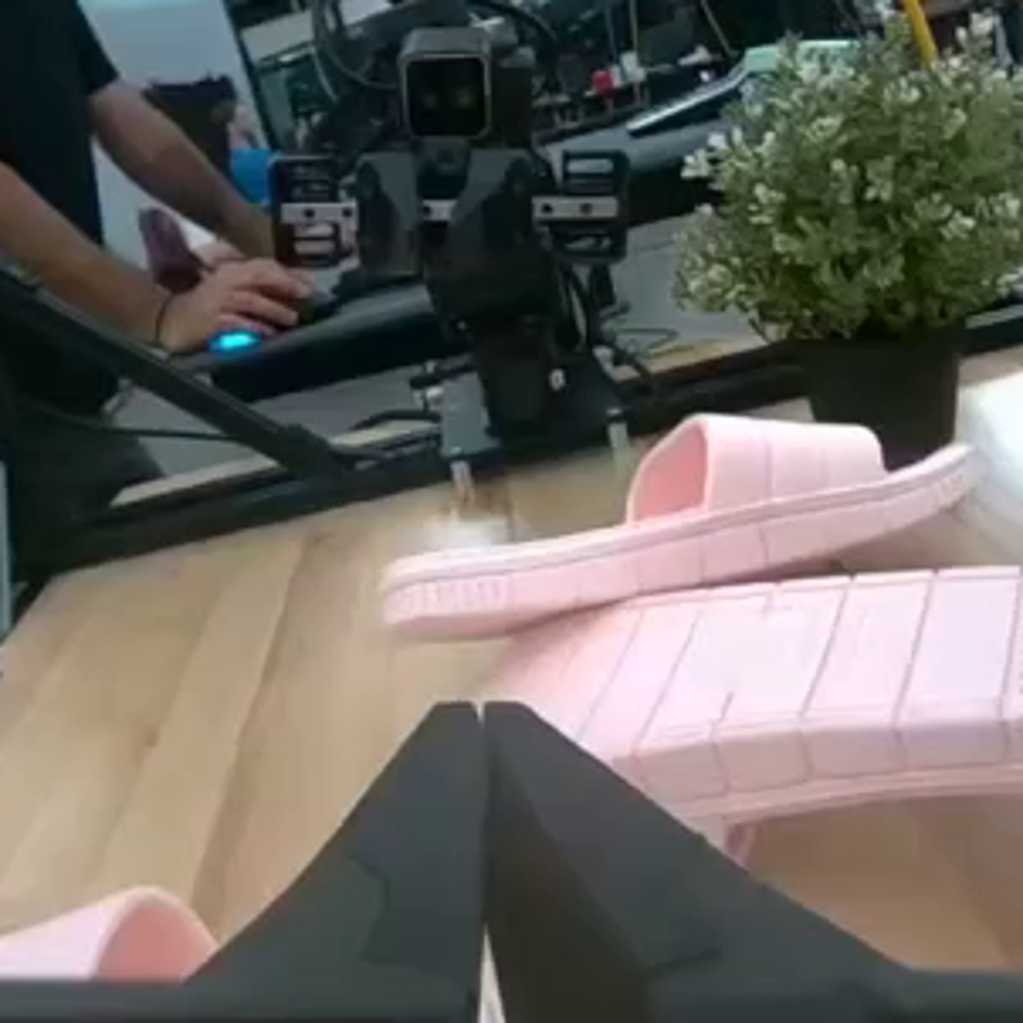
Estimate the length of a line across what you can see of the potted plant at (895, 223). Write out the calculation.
Actual size ~ 15.2 cm
Edges: (745, 94), (990, 304)
Apparent size = sqrt((990 - 745)**2 + (304 - 94)**2) = 323 px
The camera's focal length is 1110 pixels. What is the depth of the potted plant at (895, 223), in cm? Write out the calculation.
Distance from the camera = focal length * actual size / apparent size = 1110 * 15.2 / 323 = 52.2 cm
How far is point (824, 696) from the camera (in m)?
0.31
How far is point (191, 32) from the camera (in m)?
4.23
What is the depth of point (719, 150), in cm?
53.7
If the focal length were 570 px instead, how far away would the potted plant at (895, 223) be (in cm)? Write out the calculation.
Distance from the camera = focal length * actual size / apparent size = 570 * 15.2 / 323 = 26.8 cm
